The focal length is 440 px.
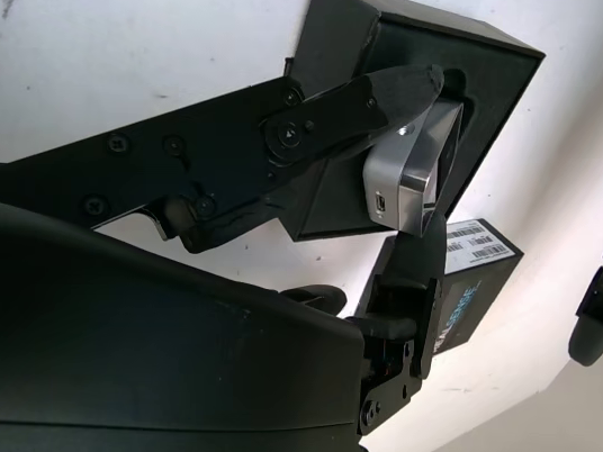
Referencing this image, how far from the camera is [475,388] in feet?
1.892

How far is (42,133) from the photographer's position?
0.475ft

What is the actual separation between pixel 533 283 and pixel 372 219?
0.340 m

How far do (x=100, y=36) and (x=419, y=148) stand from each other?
0.105m

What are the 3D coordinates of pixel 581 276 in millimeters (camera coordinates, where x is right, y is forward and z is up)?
(325, 493, -58)

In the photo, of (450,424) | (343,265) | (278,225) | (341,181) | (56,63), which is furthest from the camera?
(450,424)

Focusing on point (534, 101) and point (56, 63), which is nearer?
point (56, 63)

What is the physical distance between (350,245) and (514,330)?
34.7 centimetres

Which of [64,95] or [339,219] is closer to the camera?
[64,95]

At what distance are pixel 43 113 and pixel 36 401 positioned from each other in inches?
4.58

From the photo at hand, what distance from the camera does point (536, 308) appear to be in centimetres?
48.9

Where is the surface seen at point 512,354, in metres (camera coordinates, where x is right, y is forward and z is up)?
(0.275, 0.561, -0.168)

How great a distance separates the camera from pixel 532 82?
236mm

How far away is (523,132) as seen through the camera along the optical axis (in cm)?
26.1

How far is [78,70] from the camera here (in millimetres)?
137

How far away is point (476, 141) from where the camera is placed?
184 millimetres

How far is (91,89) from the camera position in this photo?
14.2 cm
